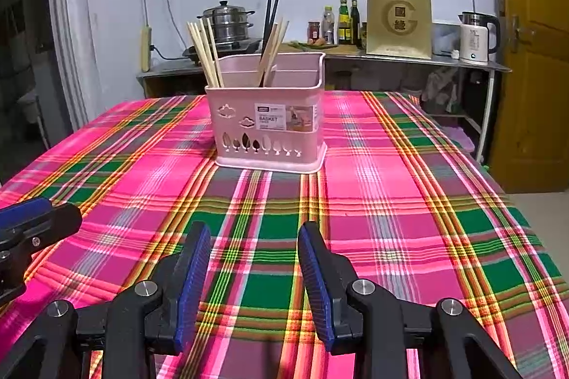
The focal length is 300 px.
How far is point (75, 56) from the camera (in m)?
1.128
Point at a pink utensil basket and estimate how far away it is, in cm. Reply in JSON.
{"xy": [268, 128], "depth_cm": 37.0}
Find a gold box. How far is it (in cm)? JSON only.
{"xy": [399, 13], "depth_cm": 104.0}
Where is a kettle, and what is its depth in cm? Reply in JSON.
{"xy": [475, 46], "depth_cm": 98.1}
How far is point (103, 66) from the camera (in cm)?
121.9
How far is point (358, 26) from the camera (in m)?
1.470
